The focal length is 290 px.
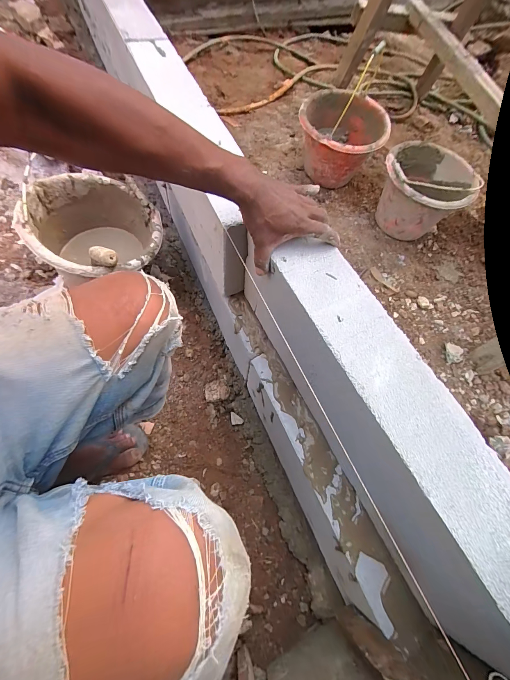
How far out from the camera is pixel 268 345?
580 mm

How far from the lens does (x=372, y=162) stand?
1.256 metres

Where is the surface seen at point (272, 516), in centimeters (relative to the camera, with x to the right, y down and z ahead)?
(3.9, 38.6, 64.4)

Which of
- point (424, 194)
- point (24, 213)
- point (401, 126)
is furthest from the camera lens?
point (401, 126)

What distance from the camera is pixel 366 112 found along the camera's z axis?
104.7 cm

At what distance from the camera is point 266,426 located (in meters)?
0.655

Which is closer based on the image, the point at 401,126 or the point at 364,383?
the point at 364,383

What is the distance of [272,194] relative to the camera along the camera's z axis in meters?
0.380

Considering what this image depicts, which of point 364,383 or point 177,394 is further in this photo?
point 177,394

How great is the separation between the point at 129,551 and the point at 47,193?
0.791 meters

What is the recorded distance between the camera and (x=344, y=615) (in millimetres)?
481

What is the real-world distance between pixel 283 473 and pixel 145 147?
62.7 cm

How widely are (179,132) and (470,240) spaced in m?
1.221

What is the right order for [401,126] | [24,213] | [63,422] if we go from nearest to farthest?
[63,422] → [24,213] → [401,126]

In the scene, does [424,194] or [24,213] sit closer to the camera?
[24,213]

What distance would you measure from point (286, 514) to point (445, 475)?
1.354 ft

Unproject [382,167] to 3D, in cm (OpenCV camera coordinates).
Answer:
(51.4, -69.4, 118.2)

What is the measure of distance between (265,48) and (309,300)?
2049 millimetres

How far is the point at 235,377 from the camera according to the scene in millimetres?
763

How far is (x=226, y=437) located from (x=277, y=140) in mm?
1183

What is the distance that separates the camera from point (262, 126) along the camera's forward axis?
130.3 cm

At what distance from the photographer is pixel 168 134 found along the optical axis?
0.951 feet

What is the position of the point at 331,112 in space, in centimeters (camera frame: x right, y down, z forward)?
(27.2, -81.4, 105.0)
